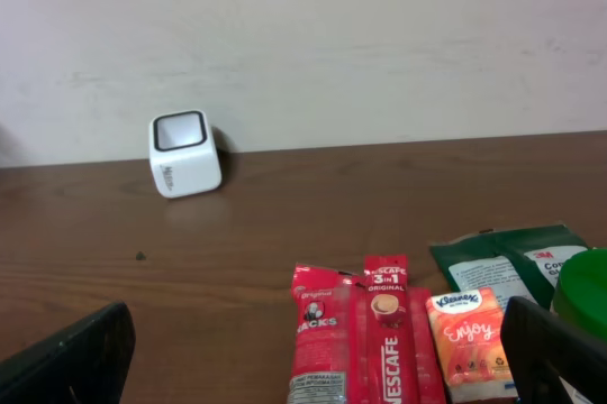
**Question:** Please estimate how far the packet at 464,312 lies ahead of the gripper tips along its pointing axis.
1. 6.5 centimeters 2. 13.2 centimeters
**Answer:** 2. 13.2 centimeters

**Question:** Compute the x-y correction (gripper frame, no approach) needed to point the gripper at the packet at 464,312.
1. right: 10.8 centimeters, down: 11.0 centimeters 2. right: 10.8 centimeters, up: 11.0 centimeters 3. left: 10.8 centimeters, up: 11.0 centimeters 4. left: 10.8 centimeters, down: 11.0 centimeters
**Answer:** 1. right: 10.8 centimeters, down: 11.0 centimeters

